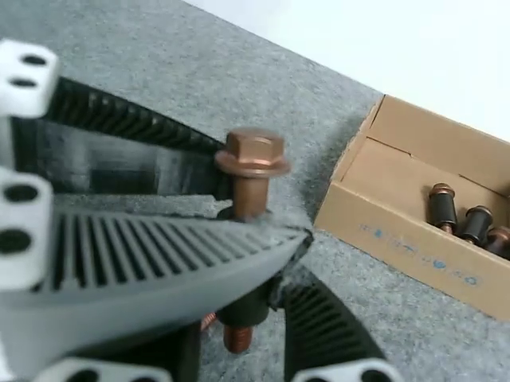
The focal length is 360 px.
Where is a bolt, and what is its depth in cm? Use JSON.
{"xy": [441, 206], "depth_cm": 30.6}
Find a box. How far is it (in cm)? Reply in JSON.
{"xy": [406, 149], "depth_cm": 37.0}
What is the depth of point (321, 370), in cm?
7.1
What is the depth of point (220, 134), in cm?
35.9
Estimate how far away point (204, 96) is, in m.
0.406
